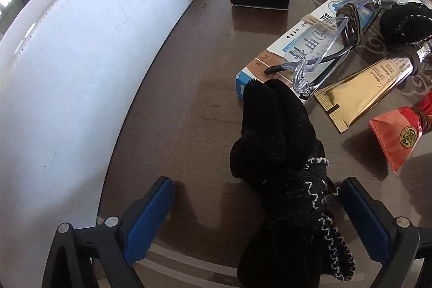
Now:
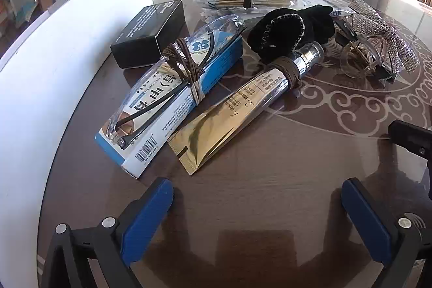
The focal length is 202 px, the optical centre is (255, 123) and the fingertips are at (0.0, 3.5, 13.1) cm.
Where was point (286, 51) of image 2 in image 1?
[409, 41]
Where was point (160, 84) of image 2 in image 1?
[313, 36]
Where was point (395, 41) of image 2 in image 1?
out of view
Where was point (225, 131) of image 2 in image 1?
[371, 98]
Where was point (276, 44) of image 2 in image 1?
[406, 34]
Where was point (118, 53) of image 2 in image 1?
out of view
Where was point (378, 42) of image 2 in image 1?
out of view
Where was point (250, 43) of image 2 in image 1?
[385, 25]
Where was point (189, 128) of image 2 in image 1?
[340, 88]
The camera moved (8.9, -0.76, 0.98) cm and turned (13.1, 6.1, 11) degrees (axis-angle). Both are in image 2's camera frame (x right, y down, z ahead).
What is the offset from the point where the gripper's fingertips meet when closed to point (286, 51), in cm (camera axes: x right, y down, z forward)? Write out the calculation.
Same point in image 1: (409, 41)
Lens distortion: too large to triangulate
Estimated depth ≈ 15.5 cm
Right of the camera ≈ 2.5 cm
Down from the camera ≈ -5.8 cm
Offset = (right, down, depth) - fingertips = (2.5, -5.8, 15.5) - (0.0, 3.5, 13.1) = (2.5, -9.3, 2.4) cm
Between the fingers? no
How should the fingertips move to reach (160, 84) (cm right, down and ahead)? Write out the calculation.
Same point in image 1: (313, 36)
Lens distortion: too large to triangulate
Estimated depth ≈ 13.1 cm
Right of the camera ≈ -6.8 cm
Down from the camera ≈ -2.7 cm
Offset = (right, down, depth) - fingertips = (-6.8, -2.7, 13.1) - (0.0, 3.5, 13.1) = (-6.8, -6.2, 0.0) cm
Between the fingers? no
